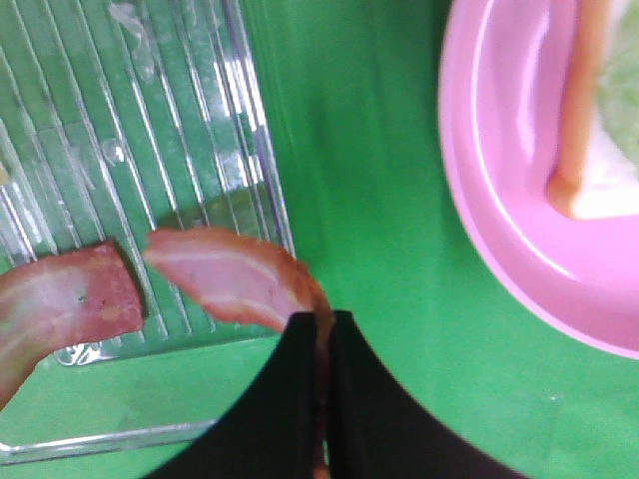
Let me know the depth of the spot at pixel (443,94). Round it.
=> approx. 15 cm
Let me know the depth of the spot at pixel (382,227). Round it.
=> approx. 20 cm
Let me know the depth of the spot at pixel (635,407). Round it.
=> approx. 24 cm
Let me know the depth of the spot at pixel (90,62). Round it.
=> approx. 18 cm
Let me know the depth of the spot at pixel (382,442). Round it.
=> approx. 7 cm
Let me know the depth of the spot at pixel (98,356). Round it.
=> approx. 23 cm
